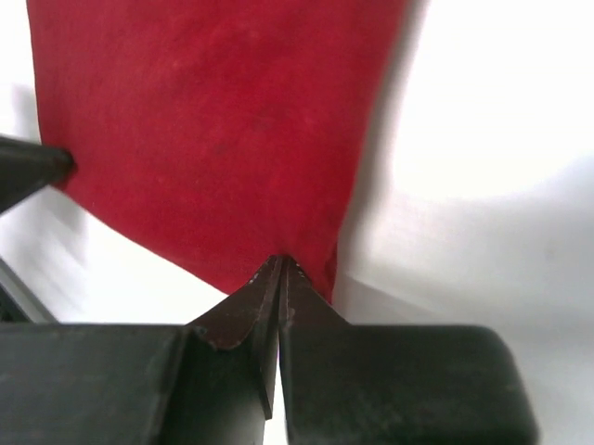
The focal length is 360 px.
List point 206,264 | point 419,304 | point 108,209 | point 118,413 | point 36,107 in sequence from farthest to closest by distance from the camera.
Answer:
point 36,107
point 108,209
point 206,264
point 419,304
point 118,413

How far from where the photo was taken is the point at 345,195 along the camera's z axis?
13.2 centimetres

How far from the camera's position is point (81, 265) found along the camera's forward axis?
0.299m

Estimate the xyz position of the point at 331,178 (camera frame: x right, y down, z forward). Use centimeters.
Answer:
(1.3, -1.8, 13.3)

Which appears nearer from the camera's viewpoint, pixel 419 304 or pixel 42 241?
pixel 419 304

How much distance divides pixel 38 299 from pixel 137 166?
0.955ft

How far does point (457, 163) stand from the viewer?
108 mm

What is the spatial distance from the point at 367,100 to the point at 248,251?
86 millimetres

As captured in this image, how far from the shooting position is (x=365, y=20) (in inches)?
4.41

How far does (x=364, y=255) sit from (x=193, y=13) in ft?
0.411

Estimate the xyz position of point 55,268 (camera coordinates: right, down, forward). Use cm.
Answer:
(-22.8, 3.8, 33.9)

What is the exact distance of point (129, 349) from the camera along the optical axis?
3.3 cm

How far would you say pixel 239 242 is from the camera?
0.171m

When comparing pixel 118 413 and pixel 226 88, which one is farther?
pixel 226 88

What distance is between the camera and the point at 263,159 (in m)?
0.151

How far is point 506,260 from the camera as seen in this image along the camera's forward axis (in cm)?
10.6

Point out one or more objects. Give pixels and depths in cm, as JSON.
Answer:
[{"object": "red cloth", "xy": [213, 130], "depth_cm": 16.5}]

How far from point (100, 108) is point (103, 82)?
0.054ft
